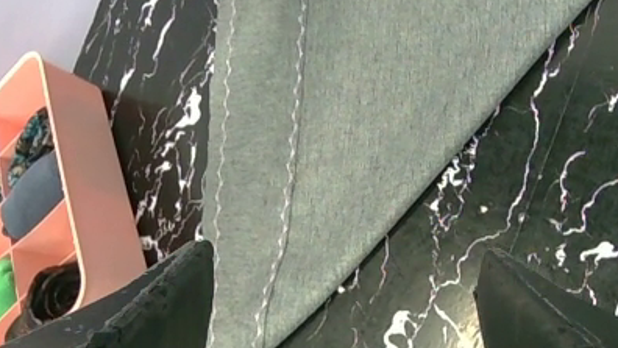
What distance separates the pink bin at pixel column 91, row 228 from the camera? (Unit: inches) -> approximately 21.6in
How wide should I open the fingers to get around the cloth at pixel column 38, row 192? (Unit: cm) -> approximately 4.3cm
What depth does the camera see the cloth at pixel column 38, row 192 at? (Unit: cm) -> approximately 58.1cm
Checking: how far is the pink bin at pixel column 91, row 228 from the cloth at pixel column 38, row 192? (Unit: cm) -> approximately 8.0cm
